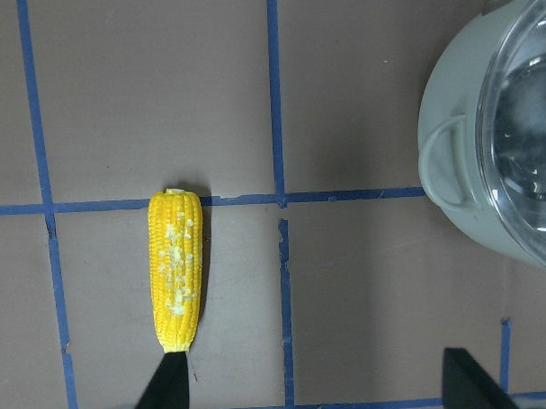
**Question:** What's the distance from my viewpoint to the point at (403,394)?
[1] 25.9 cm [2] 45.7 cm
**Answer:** [2] 45.7 cm

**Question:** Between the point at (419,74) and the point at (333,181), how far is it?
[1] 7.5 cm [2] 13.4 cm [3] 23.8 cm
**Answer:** [2] 13.4 cm

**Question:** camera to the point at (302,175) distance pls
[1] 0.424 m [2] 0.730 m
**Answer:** [1] 0.424 m

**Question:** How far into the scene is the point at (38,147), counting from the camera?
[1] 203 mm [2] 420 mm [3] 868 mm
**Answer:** [2] 420 mm

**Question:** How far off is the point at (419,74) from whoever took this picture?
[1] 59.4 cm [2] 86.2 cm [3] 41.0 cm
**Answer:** [3] 41.0 cm

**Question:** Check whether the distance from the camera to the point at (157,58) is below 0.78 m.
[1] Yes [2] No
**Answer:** [1] Yes

